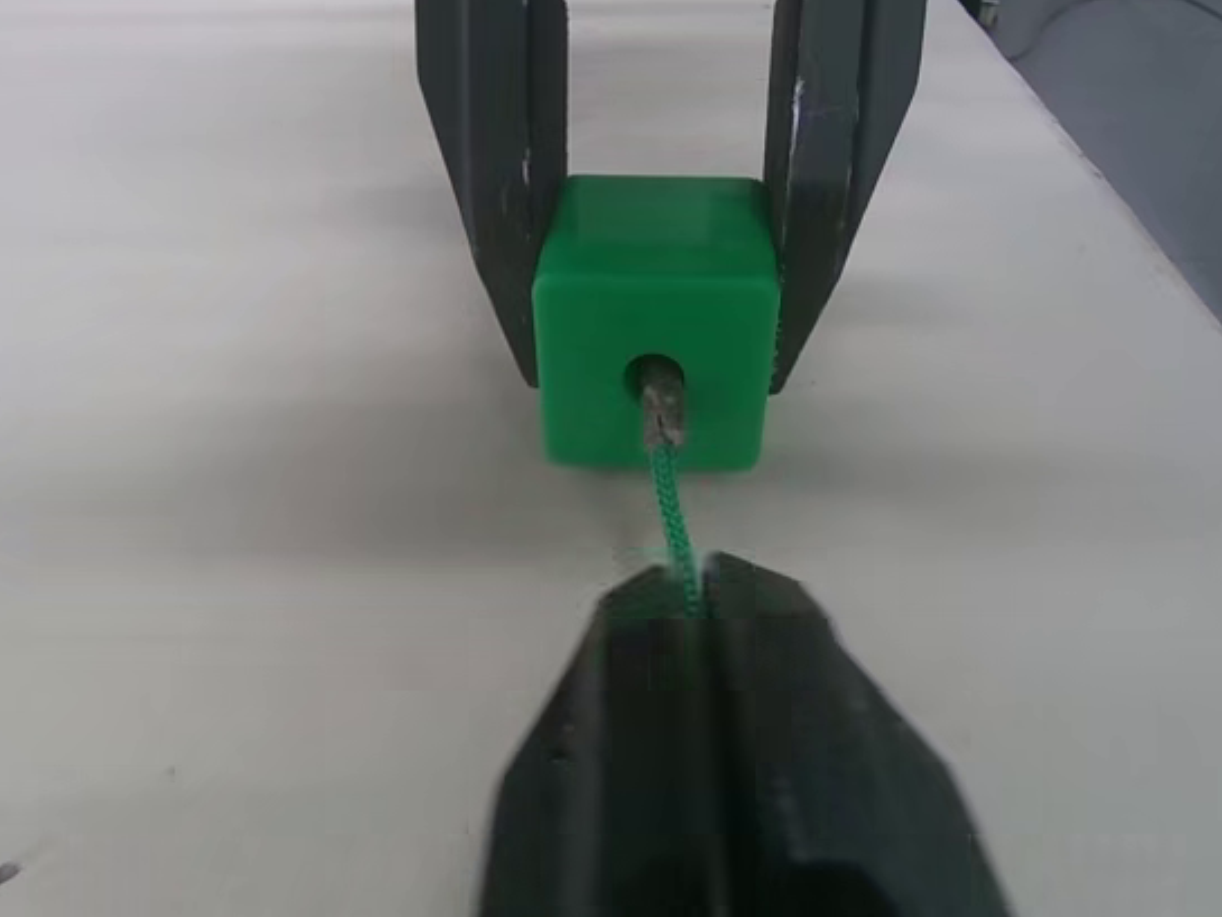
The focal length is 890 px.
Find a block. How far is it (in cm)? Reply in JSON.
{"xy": [653, 265], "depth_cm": 10.2}
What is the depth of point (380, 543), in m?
0.112
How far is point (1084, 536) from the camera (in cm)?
11.4
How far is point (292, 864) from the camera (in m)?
0.086
